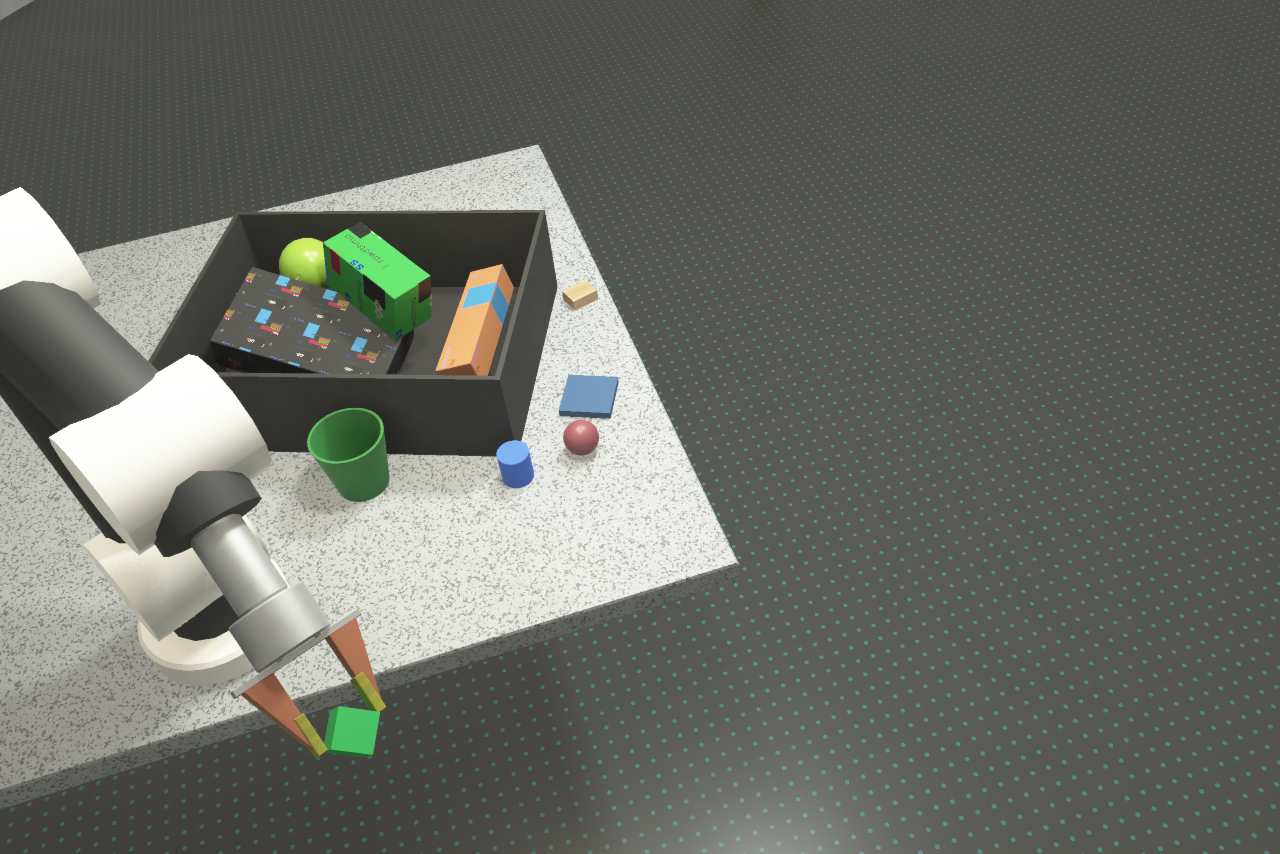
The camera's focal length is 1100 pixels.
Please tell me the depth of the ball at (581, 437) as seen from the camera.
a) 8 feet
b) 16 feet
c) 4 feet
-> c
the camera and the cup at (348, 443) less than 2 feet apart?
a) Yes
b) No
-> b
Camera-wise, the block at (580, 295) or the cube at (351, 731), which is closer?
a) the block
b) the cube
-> b
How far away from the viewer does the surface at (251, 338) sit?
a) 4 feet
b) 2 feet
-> a
